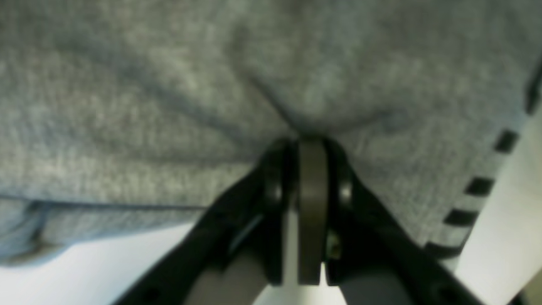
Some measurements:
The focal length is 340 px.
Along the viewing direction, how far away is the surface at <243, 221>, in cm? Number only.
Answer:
8.2
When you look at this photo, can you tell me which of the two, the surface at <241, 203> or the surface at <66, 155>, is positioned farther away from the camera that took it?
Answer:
surface at <66, 155>
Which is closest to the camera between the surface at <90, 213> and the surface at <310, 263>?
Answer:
surface at <310, 263>
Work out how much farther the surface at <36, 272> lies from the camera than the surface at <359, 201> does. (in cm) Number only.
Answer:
4.8
